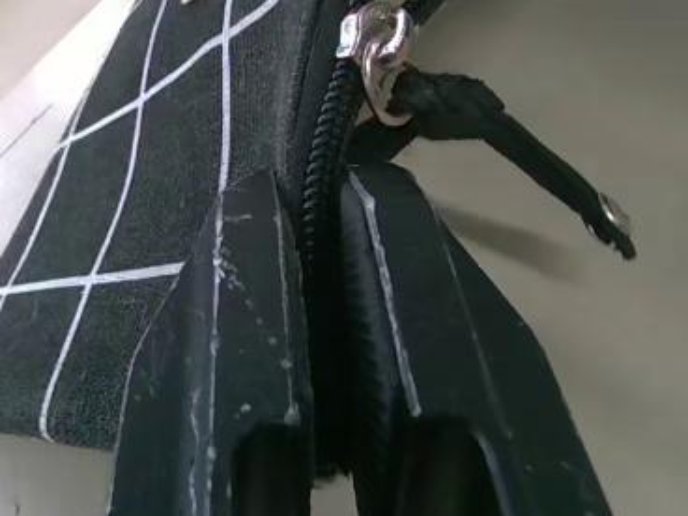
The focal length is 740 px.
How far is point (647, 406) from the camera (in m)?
0.116
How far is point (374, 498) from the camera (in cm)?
6.5
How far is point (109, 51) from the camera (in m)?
0.211
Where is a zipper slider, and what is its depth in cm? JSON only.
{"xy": [378, 30], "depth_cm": 8.8}
